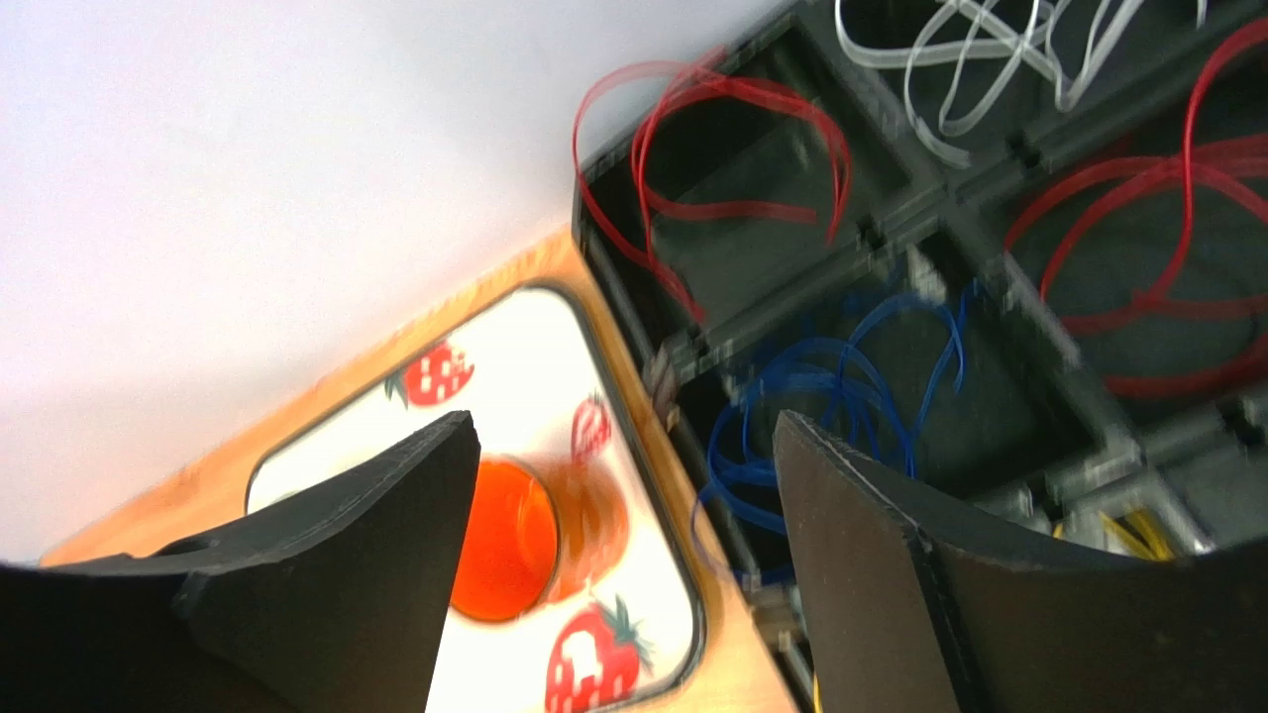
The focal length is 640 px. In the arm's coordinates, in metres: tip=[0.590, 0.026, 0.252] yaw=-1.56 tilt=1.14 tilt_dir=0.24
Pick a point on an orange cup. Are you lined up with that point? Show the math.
Orange cup: pixel (526, 565)
Where the gripper would land if lowered straight down: (813, 460)
Offset right in the picture: about -0.162 m
Offset up in the picture: about -0.058 m
Picture right, in the arm's axes = (cos(yaw), sin(yaw)) = (cos(-1.56), sin(-1.56)) = (0.011, -1.000)
Picture up, in the arm's axes = (-sin(yaw), cos(yaw)) = (1.000, 0.011)
Move = offset right * picture right + offset up * picture up = -0.162 * (0.011, -1.000) + (-0.058) * (1.000, 0.011) = (-0.060, 0.161) m
New position = tip + move = (0.590, 0.026) + (-0.060, 0.161) = (0.530, 0.187) m
Distance to move = sqrt((-0.060)^2 + 0.161^2) = 0.172 m
Lined up (within 0.02 m)? 0.172 >= 0.02, so no
